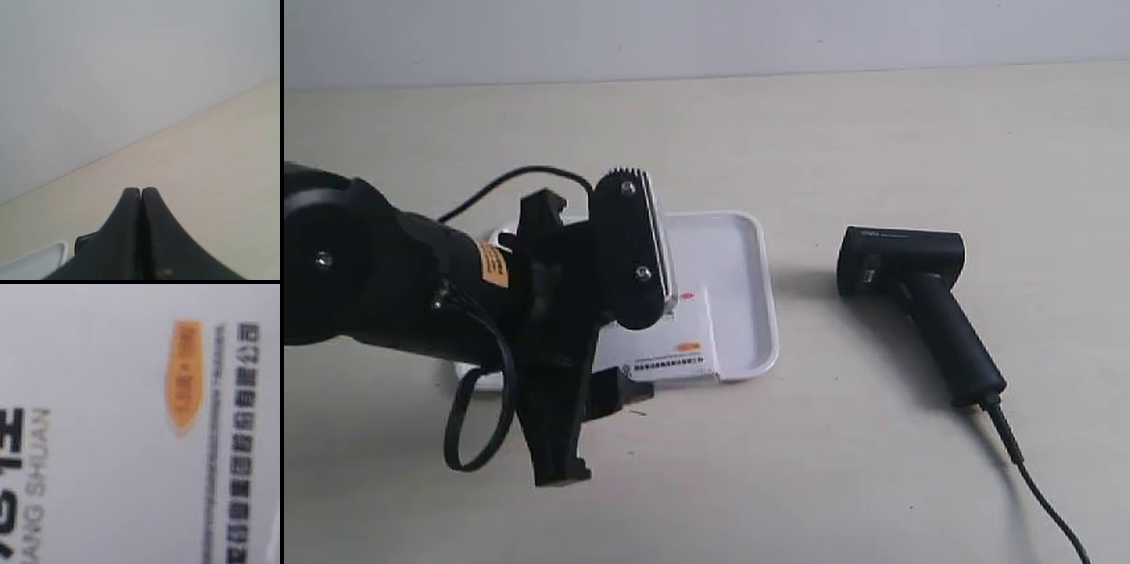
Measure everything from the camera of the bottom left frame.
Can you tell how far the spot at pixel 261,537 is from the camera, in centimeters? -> 8.7 centimeters, roughly.
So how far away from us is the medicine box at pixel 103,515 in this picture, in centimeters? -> It's 8.6 centimeters away.
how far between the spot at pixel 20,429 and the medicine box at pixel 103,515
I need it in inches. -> Approximately 0.6 inches.
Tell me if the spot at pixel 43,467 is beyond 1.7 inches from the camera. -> yes
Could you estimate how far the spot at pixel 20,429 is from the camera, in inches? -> The spot at pixel 20,429 sits about 3.4 inches away.
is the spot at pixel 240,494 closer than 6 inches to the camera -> yes
